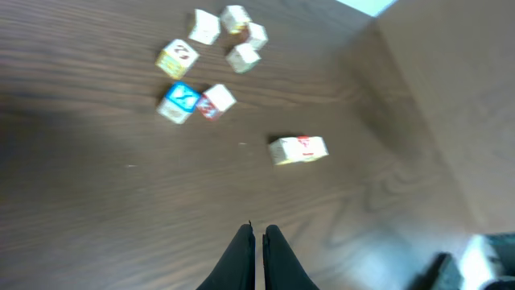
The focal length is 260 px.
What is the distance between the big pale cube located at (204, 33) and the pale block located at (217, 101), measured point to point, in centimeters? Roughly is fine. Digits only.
11

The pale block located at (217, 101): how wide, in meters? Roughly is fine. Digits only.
0.04

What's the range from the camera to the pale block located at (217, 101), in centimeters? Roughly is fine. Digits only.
32

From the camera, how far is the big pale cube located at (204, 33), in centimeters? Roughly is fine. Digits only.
36

